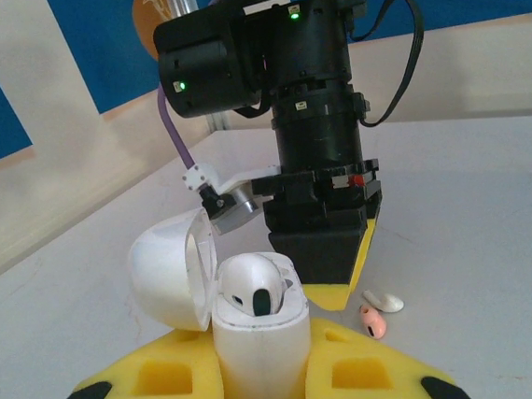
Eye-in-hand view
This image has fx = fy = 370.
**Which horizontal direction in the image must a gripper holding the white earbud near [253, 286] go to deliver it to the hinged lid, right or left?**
left

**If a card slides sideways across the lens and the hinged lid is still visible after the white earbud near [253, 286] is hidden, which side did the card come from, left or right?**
right

